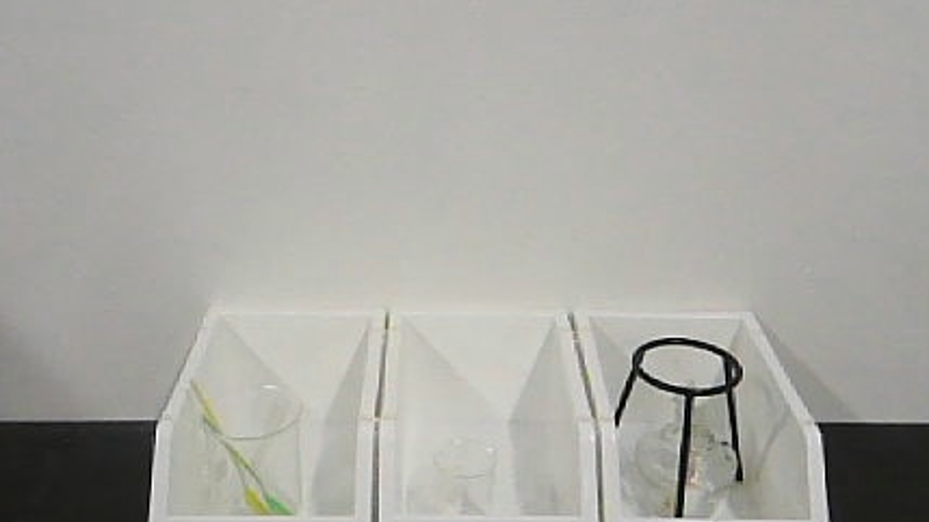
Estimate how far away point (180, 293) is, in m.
0.911
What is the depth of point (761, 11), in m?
0.822
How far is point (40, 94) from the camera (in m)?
0.849
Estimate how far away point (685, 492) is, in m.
0.841
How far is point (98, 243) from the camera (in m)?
0.896
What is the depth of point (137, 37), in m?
0.828
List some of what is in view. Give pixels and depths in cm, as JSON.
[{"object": "yellow green plastic dropper", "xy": [258, 492], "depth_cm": 84.0}, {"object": "clear glass flask", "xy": [655, 429], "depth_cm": 94.7}, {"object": "small clear glass beaker", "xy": [462, 466], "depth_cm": 88.5}, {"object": "black wire tripod stand", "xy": [685, 367], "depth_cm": 92.0}]
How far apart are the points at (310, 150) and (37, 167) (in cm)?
22.7
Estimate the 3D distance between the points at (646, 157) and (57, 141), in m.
0.477
